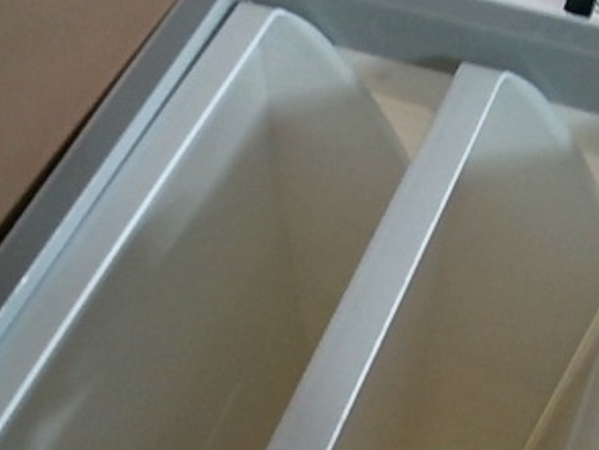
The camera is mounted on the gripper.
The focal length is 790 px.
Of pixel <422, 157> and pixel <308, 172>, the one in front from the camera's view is pixel <422, 157>.
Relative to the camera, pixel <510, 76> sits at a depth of 21cm.
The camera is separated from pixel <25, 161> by 18cm.
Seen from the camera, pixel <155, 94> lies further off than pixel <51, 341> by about 3cm.
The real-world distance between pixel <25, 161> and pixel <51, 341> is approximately 4cm.
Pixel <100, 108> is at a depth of 20cm.
